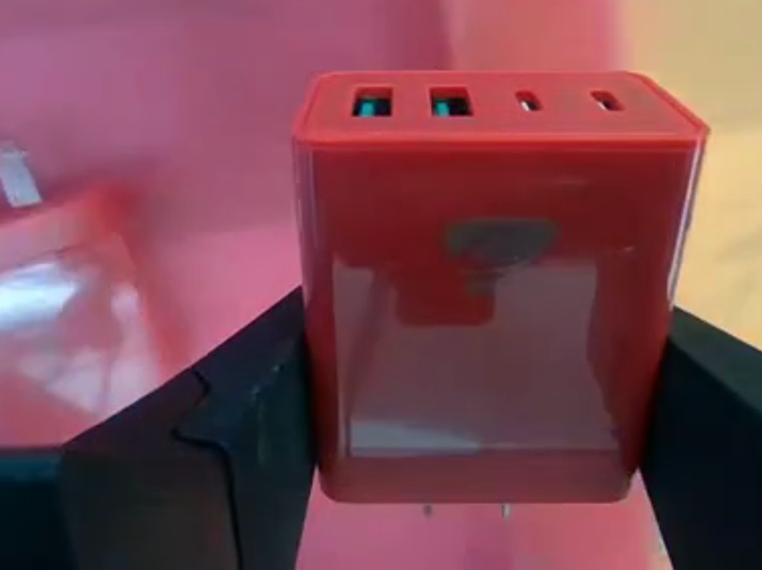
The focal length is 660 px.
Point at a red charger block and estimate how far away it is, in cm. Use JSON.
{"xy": [498, 278], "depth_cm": 7.7}
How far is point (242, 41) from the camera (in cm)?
16.9
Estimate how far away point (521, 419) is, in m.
0.085
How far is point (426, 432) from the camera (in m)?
0.085
